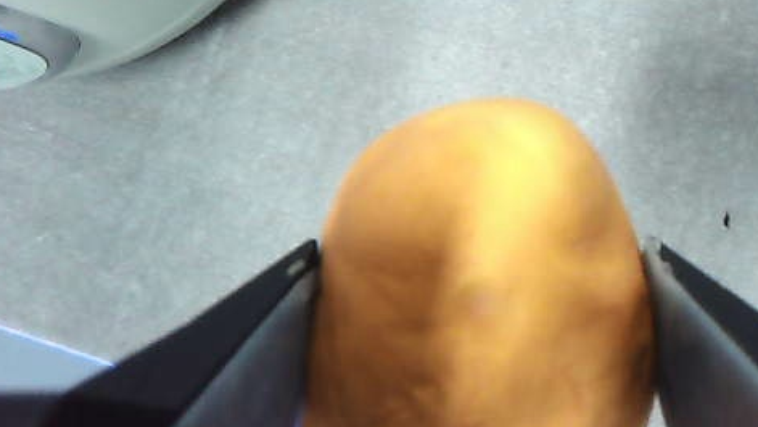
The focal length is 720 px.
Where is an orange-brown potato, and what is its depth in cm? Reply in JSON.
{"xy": [481, 306], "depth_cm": 9.5}
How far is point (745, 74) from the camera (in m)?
0.30
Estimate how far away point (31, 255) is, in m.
0.34
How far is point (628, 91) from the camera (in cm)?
30.3
